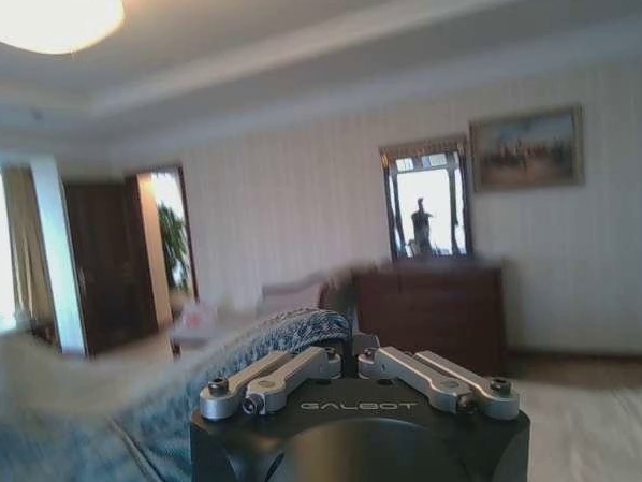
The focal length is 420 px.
| shallower of the spot at (641, 199) and the spot at (133, 15) | The spot at (133, 15) |
| the spot at (544, 199) distance from lens | 10.8 ft |
| distance camera to the spot at (244, 201) | 14.6 ft |
| distance camera to the spot at (140, 126) | 14.6 ft |
